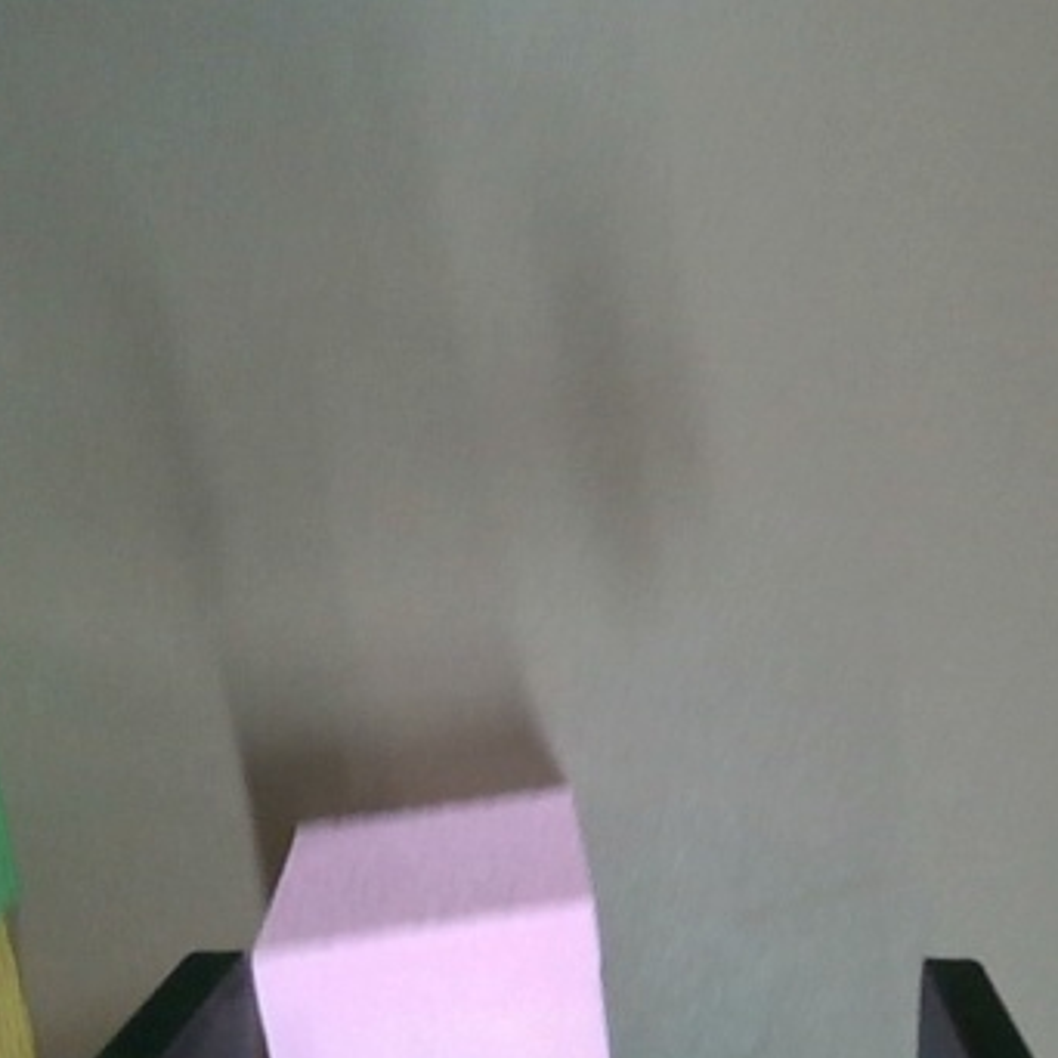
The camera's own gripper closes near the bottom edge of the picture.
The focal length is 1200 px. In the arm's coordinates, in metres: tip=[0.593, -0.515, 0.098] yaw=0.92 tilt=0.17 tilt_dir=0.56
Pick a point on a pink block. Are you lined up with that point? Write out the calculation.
Pink block: at (425, 966)
Going straight down, the gripper lands at: (565, 933)
Gap right in the picture ≈ -0.023 m
Gap up in the picture ≈ -0.003 m
Picture right, in the arm's axes = (cos(yaw), sin(yaw)) = (cos(0.92), sin(0.92)) = (0.606, 0.796)
Picture up, in the arm's axes = (-sin(yaw), cos(yaw)) = (-0.796, 0.606)
Move = gap right * picture right + gap up * picture up = -0.023 * (0.606, 0.796) + (-0.003) * (-0.796, 0.606) = (-0.012, -0.020) m
Target = tip + move = (0.593, -0.515) + (-0.012, -0.020) = (0.581, -0.535) m
Length of the move = sqrt((-0.012)^2 + (-0.020)^2) = 0.023 m
Lined up (within 0.02 m)? 0.023 >= 0.02, so no
